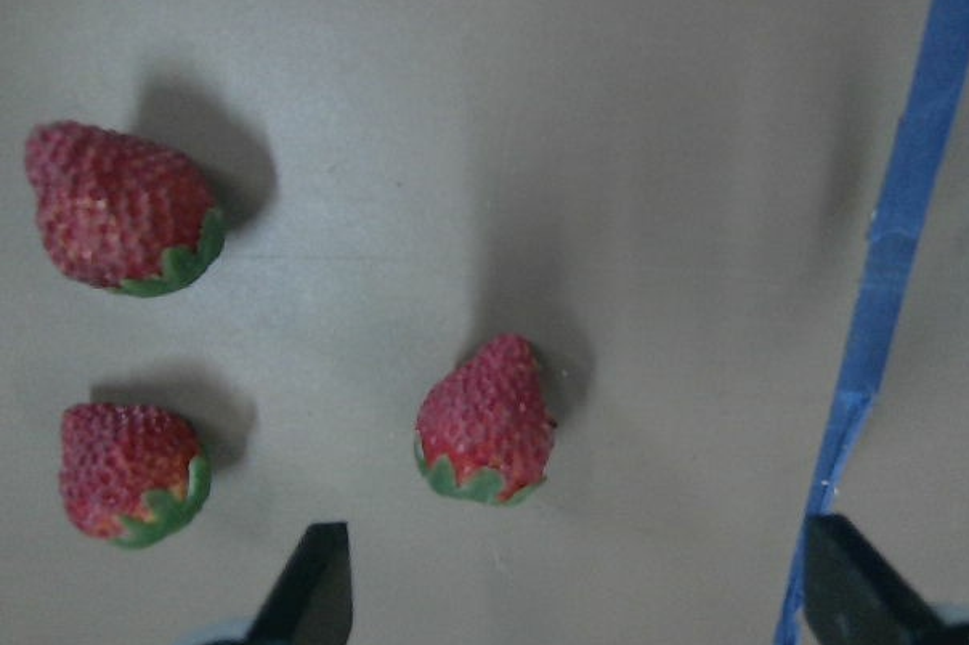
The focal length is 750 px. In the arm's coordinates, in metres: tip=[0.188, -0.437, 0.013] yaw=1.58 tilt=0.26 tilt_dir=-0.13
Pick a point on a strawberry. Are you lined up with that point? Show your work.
Strawberry: at (130, 223)
Going straight down, the gripper lands at: (569, 459)
Offset right in the picture ≈ -0.081 m
Offset up in the picture ≈ 0.072 m
Picture right, in the arm's axes = (cos(yaw), sin(yaw)) = (cos(1.58), sin(1.58)) = (-0.009, 1.000)
Picture up, in the arm's axes = (-sin(yaw), cos(yaw)) = (-1.000, -0.009)
Move = offset right · picture right + offset up · picture up = -0.081 · (-0.009, 1.000) + 0.072 · (-1.000, -0.009) = (-0.071, -0.082) m
Goal = tip + move = (0.188, -0.437) + (-0.071, -0.082) = (0.117, -0.519) m
Length of the move = √((-0.071)² + (-0.082)²) = 0.108 m
Lined up (within 0.02 m)? 0.108 ≥ 0.02, so no
